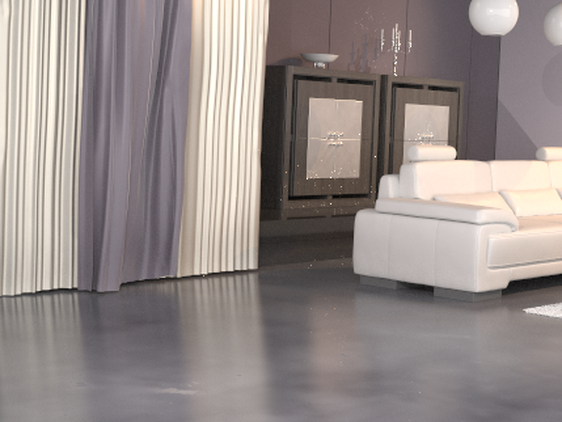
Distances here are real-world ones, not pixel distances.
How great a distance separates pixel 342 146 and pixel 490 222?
9.20ft

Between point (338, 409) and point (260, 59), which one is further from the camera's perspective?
point (260, 59)

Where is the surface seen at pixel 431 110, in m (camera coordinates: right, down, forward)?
(1.29, -0.86, 9.89)

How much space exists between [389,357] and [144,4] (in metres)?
2.66

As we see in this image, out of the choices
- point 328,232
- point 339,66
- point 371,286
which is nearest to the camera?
point 371,286

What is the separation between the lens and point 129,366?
15.3ft

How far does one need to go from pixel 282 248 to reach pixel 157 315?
2.17 metres

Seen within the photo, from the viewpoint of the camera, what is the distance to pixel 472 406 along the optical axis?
13.5 ft

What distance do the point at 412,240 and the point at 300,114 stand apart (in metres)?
2.29

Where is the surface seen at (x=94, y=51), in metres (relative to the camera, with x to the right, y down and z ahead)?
(-1.00, -0.86, 6.39)

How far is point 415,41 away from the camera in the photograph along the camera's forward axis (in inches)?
406

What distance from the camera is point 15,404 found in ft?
13.3

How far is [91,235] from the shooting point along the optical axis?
638cm

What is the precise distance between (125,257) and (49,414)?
2765 mm

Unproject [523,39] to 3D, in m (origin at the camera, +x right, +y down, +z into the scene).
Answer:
(2.35, -1.66, 11.05)

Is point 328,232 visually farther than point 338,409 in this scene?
Yes

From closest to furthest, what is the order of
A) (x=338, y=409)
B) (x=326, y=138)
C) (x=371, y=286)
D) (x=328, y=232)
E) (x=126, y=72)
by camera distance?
(x=338, y=409) < (x=126, y=72) < (x=371, y=286) < (x=328, y=232) < (x=326, y=138)

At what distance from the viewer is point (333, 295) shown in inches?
260

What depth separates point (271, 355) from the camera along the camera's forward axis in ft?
16.1

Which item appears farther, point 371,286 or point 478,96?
point 478,96

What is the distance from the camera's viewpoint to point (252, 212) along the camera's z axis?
746 centimetres

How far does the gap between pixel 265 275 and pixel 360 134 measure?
232 centimetres

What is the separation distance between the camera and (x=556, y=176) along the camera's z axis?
819cm
